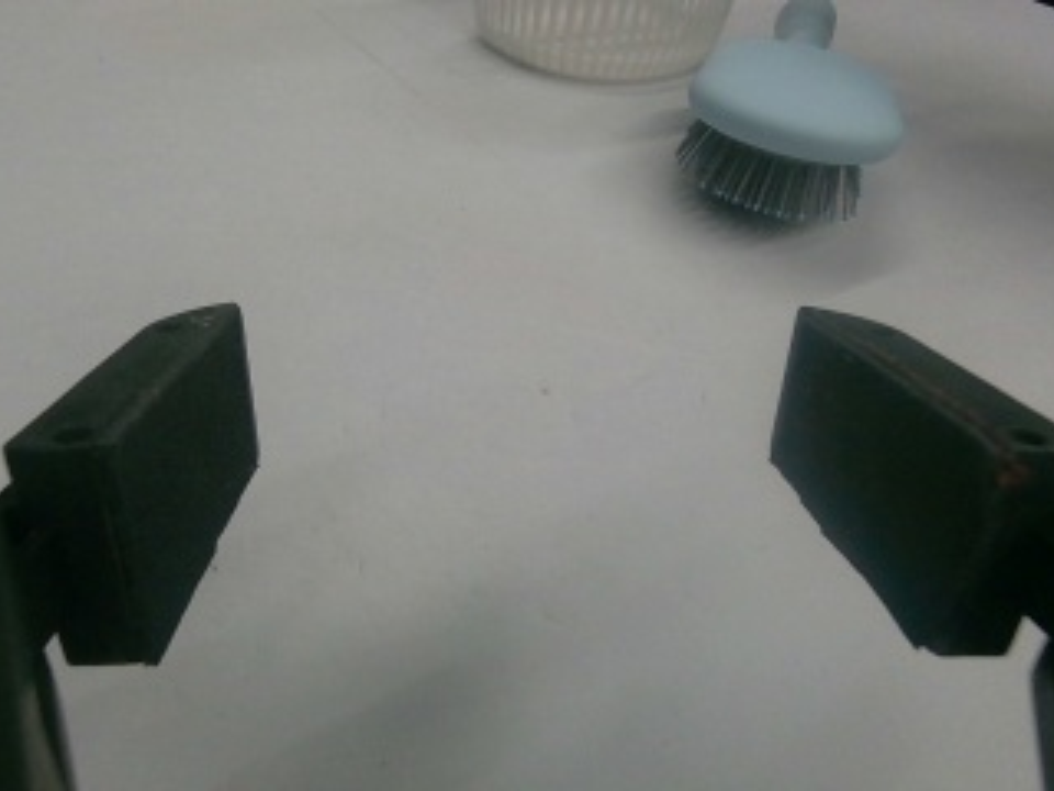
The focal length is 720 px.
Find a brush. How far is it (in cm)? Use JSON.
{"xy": [798, 120], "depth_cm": 22.0}
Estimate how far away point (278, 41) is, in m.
0.329
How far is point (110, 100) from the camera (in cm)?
26.9
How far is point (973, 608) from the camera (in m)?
0.074
